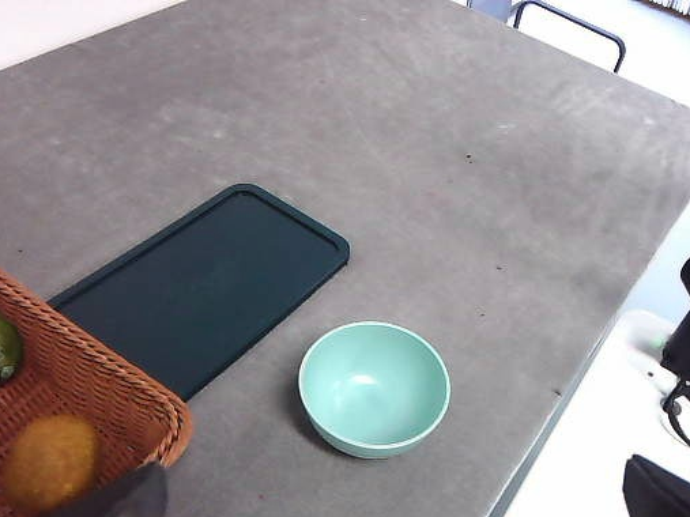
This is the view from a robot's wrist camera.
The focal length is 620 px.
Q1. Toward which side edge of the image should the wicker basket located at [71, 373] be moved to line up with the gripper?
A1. Right.

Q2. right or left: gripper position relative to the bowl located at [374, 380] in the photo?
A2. Right.

